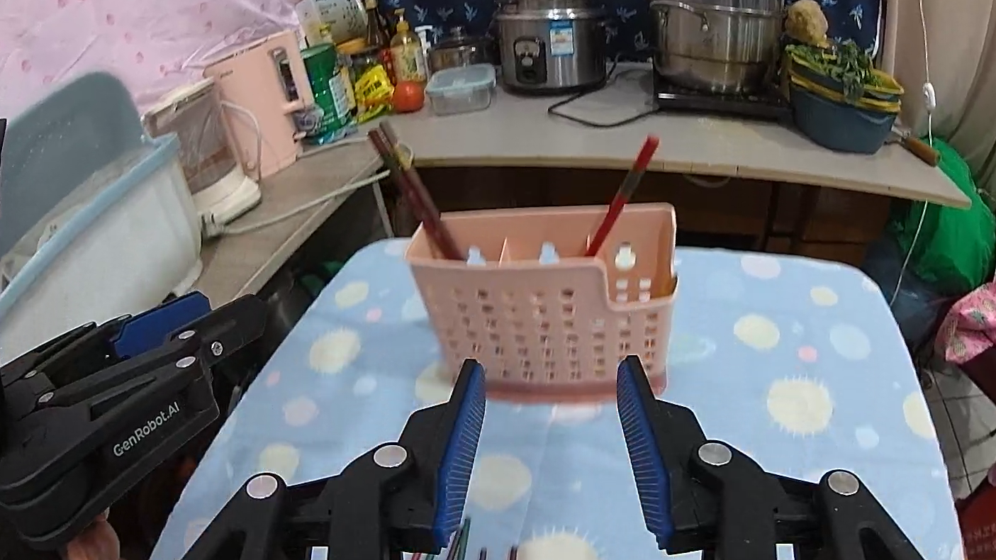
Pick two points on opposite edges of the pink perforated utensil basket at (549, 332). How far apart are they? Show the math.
Actual size ≈ 17.6 cm
Edge pixels: (427, 309), (673, 300)
Size in pixels = √((673 − 427)² + (309 − 300)²) = 246 px
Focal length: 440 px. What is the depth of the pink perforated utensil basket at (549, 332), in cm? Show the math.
Depth = focal length × actual size ÷ size in pixels = 440 × 17.6 ÷ 246 = 31.5 cm
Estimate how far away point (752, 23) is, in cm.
65.7
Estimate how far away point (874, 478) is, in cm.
24.7
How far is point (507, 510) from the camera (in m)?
0.281
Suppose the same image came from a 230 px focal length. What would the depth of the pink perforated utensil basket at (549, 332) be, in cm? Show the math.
Depth = focal length × actual size ÷ size in pixels = 230 × 17.6 ÷ 246 = 16.5 cm
